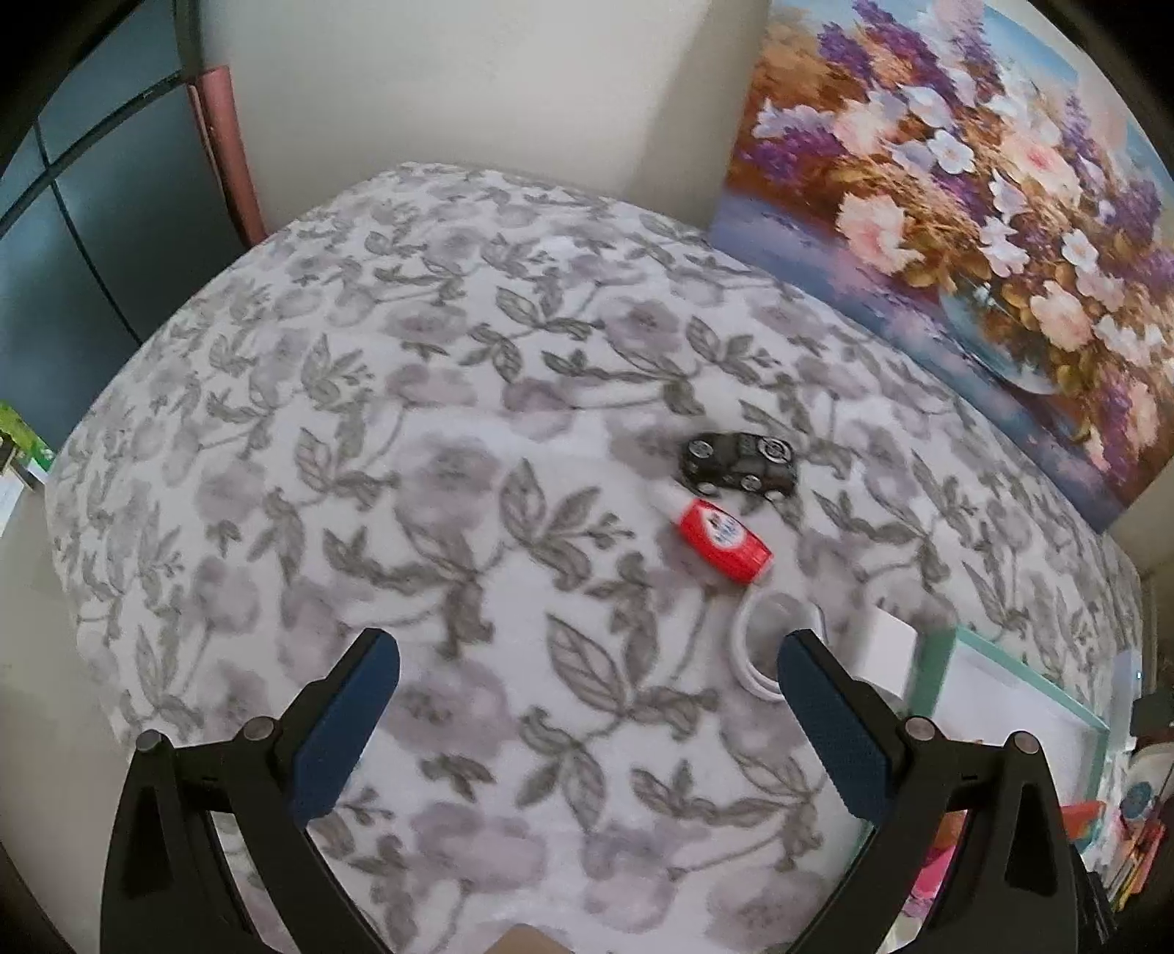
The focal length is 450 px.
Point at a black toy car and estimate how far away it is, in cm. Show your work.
Location: (739, 461)
Edges: (736, 488), (740, 432)
Apparent size = √((740 − 736)² + (488 − 432)²) = 56 px
Actual size ≈ 3.3 cm
Depth = focal length × actual size ÷ apparent size = 450 × 3.3 ÷ 56 = 26.5 cm
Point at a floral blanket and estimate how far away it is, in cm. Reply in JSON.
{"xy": [413, 419], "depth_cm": 27.2}
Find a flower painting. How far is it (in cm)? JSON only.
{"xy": [882, 173], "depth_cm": 24.2}
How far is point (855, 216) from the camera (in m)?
0.286
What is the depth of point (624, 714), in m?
0.200
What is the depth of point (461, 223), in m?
0.397
